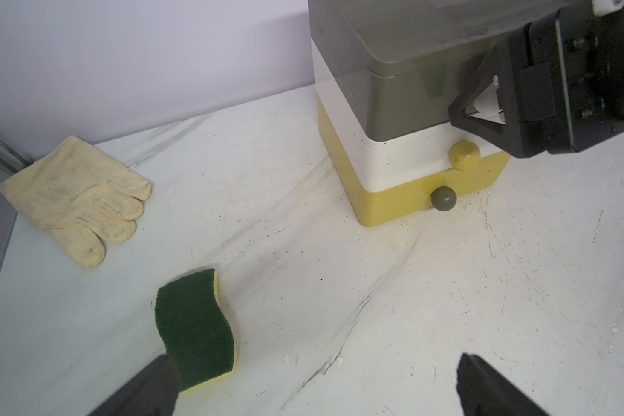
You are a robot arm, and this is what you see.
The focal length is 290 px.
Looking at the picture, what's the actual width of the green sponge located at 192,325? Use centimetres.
about 6.9 centimetres
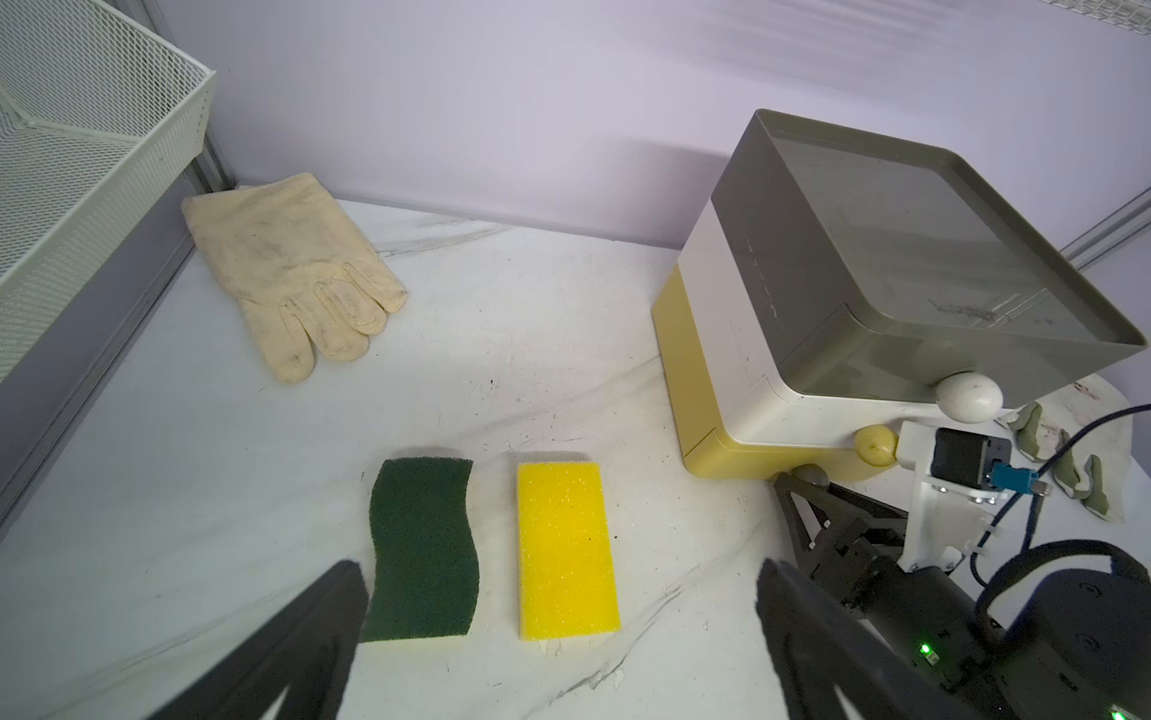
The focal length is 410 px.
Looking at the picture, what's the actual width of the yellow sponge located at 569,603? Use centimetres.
about 6.8 centimetres
